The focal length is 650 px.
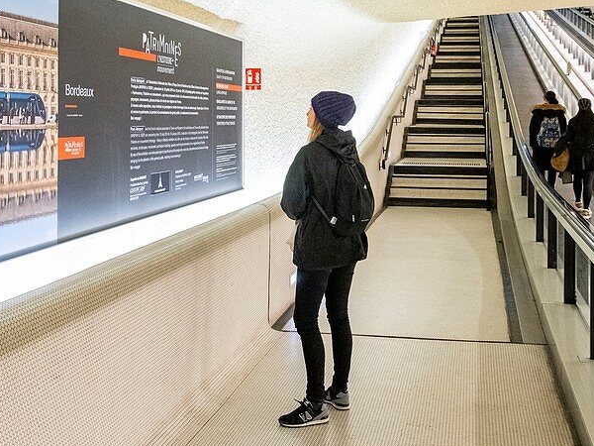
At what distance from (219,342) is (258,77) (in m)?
1.68

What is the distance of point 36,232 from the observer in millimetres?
2102

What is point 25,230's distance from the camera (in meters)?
2.04

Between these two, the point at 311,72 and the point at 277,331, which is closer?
the point at 277,331

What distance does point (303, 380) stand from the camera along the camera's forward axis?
11.7 feet

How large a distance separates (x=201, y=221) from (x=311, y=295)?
811 mm

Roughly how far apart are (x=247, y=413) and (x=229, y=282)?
0.71 meters

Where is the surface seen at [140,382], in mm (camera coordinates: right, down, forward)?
(-623, 626, 2564)

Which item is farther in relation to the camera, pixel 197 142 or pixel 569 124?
pixel 569 124

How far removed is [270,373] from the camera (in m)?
3.68

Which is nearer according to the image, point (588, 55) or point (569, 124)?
point (569, 124)

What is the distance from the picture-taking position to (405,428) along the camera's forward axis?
302cm

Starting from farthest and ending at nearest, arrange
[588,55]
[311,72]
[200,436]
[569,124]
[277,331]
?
[588,55] → [569,124] → [311,72] → [277,331] → [200,436]

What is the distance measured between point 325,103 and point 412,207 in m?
6.46

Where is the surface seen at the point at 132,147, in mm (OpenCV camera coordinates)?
(-687, -315, 2645)

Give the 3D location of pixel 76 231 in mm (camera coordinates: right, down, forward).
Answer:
(-810, 31, 2336)

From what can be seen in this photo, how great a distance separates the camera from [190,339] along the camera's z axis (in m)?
3.05

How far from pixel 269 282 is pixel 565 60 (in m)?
12.6

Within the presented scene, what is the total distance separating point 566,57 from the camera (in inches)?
597

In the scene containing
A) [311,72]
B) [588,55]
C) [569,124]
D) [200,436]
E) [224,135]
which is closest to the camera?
[200,436]

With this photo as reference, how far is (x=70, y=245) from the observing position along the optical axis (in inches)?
92.0

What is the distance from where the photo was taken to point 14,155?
6.42 feet

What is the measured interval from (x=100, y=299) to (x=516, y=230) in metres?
5.24
